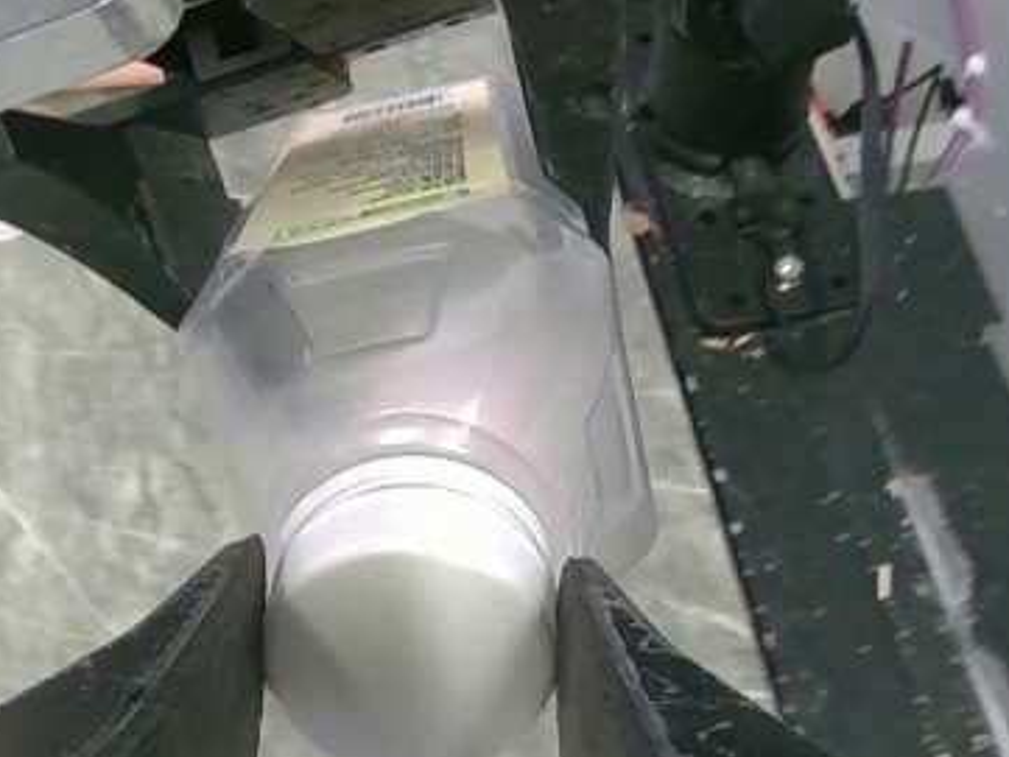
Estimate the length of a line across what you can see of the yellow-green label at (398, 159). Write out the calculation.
True size ≈ 4.8 cm
Endpoints: (263, 188), (499, 139)
Size in the image = √((499 − 263)² + (188 − 139)²) = 241 px
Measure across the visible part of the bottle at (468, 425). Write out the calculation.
True size ≈ 7.2 cm
Endpoints: (234, 473), (631, 393)
Size in the image = √((631 − 234)² + (473 − 393)²) = 405 px
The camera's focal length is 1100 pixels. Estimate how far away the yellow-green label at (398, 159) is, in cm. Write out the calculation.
Distance = focal length × true size / size in the image = 1100 × 4.8 / 241 = 21.9 cm
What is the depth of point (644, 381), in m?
0.413
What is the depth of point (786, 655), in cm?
36.2
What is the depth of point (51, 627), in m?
0.384
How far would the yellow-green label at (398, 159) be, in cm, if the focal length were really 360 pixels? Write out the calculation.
Distance = focal length × true size / size in the image = 360 × 4.8 / 241 = 7.2 cm
